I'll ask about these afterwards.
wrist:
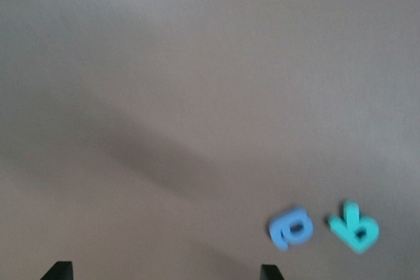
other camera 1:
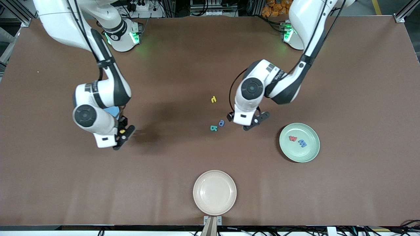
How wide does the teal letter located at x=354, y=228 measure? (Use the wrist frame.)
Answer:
About 3.3 centimetres.
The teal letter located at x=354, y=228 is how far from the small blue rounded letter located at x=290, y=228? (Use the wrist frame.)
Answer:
About 4.7 centimetres.
